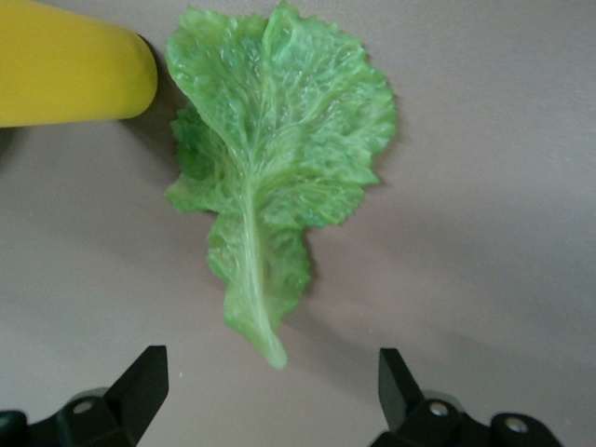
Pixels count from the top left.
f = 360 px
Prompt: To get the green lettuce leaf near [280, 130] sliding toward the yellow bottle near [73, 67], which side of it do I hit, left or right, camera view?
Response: right

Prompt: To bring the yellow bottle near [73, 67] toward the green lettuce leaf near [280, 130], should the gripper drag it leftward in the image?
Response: no

